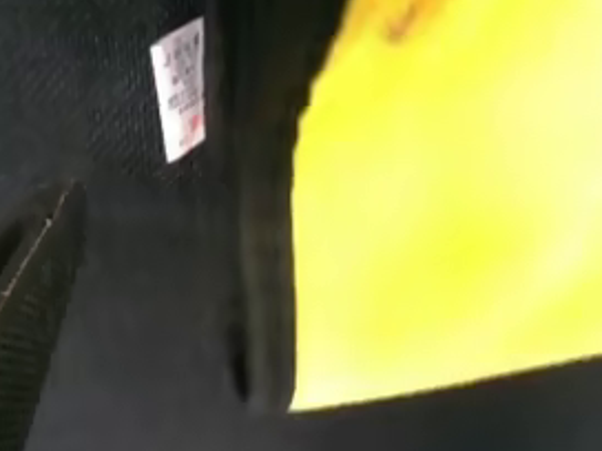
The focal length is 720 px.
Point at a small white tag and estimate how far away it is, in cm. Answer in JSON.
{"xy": [178, 51], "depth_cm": 14.4}
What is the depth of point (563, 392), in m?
0.210
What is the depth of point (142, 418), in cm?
18.4
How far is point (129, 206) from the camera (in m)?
0.157
